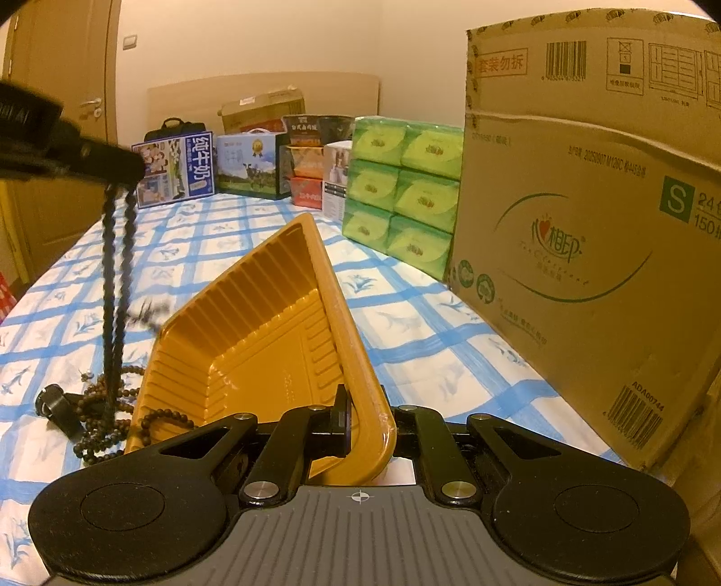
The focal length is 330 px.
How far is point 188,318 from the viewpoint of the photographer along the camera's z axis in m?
0.329

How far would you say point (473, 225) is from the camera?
0.436 m

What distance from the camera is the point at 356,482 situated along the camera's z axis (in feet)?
0.277

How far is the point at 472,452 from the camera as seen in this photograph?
77 mm

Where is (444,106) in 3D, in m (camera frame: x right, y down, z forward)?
(0.373, -0.917, 1.282)

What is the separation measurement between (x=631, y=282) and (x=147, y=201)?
121.5 centimetres

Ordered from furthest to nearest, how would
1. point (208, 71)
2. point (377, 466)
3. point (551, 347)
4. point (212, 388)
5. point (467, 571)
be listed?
point (208, 71) > point (551, 347) > point (212, 388) > point (377, 466) > point (467, 571)

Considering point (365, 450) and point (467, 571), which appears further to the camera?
point (365, 450)

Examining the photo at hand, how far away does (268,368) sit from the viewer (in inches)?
10.77

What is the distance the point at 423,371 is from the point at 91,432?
1.186 feet

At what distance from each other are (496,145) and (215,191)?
0.957m

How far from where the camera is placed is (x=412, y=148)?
516 millimetres

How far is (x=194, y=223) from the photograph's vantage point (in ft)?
2.503

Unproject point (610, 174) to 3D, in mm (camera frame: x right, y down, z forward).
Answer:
(213, -117, 212)

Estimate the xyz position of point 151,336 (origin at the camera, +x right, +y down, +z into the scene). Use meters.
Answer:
(-0.276, 0.033, 0.380)

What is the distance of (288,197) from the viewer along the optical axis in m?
0.988

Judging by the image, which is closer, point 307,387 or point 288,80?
point 307,387

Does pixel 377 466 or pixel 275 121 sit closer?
pixel 377 466

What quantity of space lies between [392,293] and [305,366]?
0.271 m

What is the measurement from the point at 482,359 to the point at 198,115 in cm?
184.4

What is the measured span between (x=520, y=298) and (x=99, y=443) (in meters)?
0.483

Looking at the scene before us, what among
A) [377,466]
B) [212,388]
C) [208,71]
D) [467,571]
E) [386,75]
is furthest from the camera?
[386,75]

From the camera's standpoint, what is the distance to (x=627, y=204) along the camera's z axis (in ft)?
0.670
